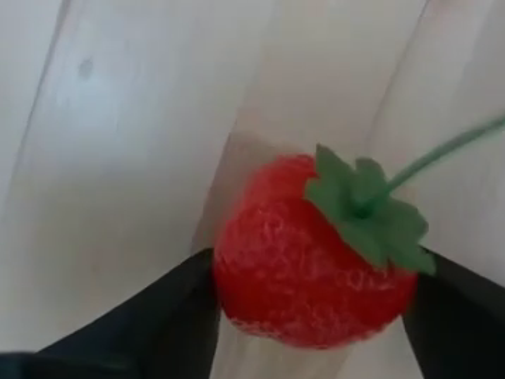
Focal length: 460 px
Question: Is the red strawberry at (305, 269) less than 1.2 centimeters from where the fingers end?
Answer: No.

